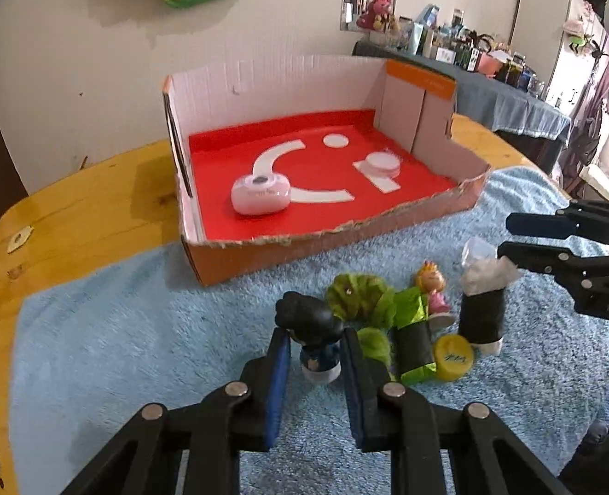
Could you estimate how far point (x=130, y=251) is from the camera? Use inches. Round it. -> 9
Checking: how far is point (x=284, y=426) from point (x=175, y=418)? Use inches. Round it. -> 3
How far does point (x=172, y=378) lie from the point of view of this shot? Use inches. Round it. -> 6
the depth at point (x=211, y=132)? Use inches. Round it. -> 12
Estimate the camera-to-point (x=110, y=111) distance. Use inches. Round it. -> 38
